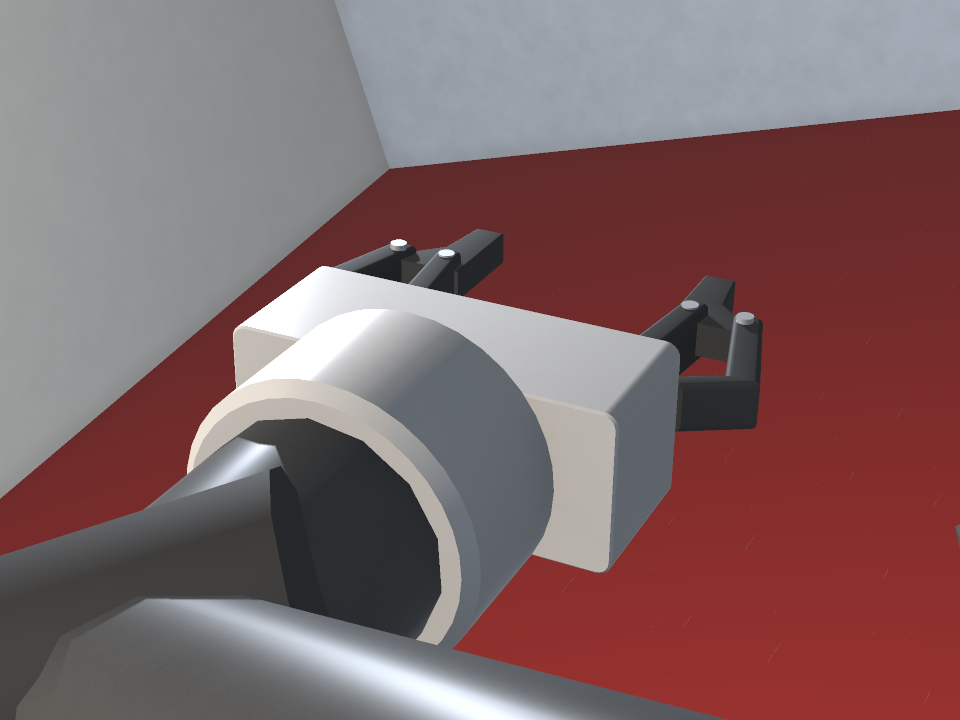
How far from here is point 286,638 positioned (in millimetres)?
242

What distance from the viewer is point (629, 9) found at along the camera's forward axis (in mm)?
3560

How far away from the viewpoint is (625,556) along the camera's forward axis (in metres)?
2.27

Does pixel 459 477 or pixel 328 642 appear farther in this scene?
pixel 459 477

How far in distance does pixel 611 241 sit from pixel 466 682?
10.072 feet

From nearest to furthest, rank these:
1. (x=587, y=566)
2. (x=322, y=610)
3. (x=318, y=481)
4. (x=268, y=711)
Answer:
(x=268, y=711), (x=322, y=610), (x=318, y=481), (x=587, y=566)

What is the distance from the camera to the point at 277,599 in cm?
28.1

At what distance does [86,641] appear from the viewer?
277 mm

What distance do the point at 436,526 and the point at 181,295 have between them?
3121 mm

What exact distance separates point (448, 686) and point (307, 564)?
0.378 ft

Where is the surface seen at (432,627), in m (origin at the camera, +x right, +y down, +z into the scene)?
(-0.010, 0.056, 0.367)

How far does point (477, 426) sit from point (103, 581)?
3.93 inches

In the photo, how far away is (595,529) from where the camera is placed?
39.1cm

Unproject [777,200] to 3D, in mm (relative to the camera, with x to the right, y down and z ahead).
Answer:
(545, -292, 3203)

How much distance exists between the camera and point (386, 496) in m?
0.35

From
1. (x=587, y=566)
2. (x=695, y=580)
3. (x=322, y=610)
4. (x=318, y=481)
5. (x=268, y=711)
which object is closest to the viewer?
(x=268, y=711)

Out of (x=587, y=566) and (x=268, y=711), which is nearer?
(x=268, y=711)

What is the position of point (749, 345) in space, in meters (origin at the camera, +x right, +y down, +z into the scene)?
(0.067, -0.004, 0.438)

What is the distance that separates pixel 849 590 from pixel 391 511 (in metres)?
1.80

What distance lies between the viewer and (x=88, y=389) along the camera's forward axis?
10.482 feet

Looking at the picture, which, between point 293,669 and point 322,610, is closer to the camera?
point 293,669

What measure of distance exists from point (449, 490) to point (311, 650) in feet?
0.40

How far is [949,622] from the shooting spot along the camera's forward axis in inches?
77.14
